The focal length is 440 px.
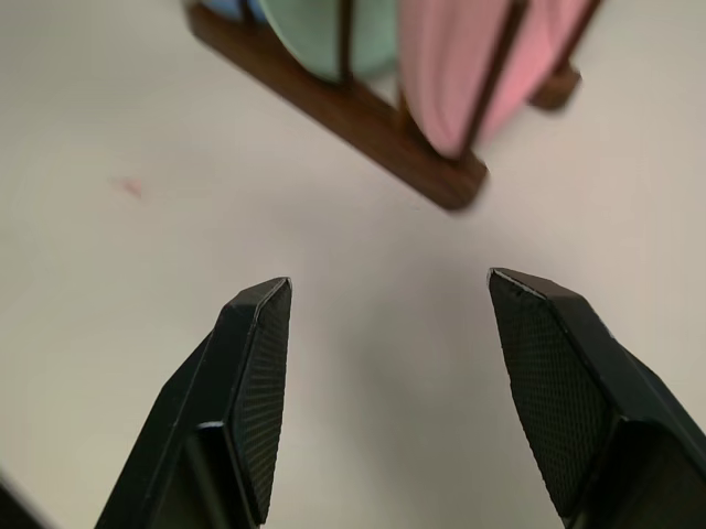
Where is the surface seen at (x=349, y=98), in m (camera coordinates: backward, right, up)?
(-0.221, 0.001, 0.084)

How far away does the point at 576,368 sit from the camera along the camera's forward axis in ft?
0.212

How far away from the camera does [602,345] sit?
0.216 feet

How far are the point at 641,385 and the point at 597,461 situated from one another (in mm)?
12

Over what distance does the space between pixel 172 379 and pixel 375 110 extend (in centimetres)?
18.3

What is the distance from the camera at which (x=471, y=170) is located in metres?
0.199

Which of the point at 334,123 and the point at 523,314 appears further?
the point at 334,123

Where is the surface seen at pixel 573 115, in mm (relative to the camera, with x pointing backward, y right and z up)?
(-246, 129, 85)

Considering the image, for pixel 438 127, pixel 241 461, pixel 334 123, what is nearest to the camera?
pixel 241 461

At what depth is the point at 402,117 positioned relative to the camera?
0.206 m

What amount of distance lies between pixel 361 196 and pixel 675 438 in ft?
0.562

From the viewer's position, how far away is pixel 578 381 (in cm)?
6.4

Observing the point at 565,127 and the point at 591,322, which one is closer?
the point at 591,322

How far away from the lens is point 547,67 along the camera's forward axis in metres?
0.169

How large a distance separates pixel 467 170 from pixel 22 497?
0.209 metres

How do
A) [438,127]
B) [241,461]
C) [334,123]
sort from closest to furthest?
[241,461], [438,127], [334,123]

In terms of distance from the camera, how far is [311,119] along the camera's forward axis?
0.239m

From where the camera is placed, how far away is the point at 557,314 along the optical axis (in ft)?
0.235

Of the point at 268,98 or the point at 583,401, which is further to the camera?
the point at 268,98

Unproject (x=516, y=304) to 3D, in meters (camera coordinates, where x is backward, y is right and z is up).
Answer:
(-0.087, 0.034, -0.008)

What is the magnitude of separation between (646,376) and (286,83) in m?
0.221

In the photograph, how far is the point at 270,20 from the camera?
0.176 metres
